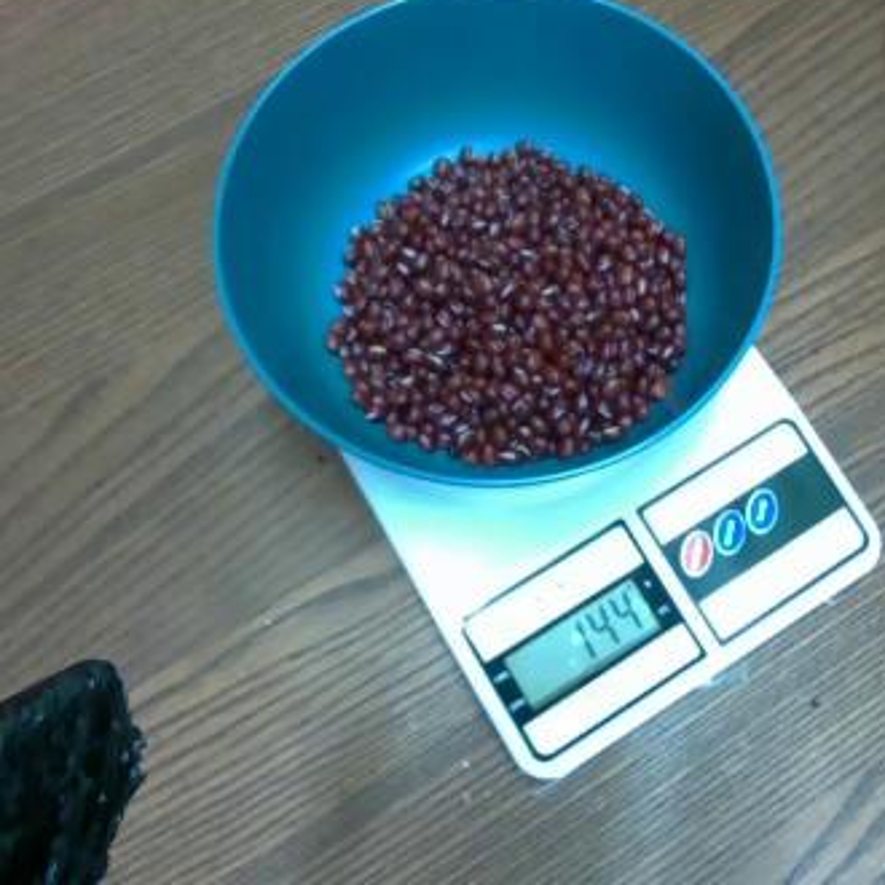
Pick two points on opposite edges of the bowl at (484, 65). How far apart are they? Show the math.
Real size ≈ 16.8 cm
Edge pixels: (215, 233), (779, 233)
Apparent size = 779 − 215 = 564 px
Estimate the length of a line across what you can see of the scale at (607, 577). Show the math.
Real size ≈ 15.3 cm
Edge pixels: (438, 626), (799, 414)
Apparent size = √((799 − 438)² + (626 − 414)²) = 419 px
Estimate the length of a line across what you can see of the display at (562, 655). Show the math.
Real size ≈ 5.3 cm
Edge pixels: (517, 686), (644, 601)
Apparent size = √((644 − 517)² + (686 − 601)²) = 153 px
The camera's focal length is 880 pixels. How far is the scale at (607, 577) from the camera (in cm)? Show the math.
Distance from the camera = focal length × real size ÷ apparent size = 880 × 15.3 ÷ 419 = 32.1 cm
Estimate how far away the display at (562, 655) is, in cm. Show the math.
Distance from the camera = focal length × real size ÷ apparent size = 880 × 5.3 ÷ 153 = 30.5 cm
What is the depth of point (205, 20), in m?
0.410
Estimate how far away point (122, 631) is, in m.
0.319
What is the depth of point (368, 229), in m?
0.322
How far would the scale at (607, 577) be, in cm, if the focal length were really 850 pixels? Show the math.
Distance from the camera = focal length × real size ÷ apparent size = 850 × 15.3 ÷ 419 = 31.0 cm
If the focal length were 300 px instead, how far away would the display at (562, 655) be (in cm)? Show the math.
Distance from the camera = focal length × real size ÷ apparent size = 300 × 5.3 ÷ 153 = 10.4 cm
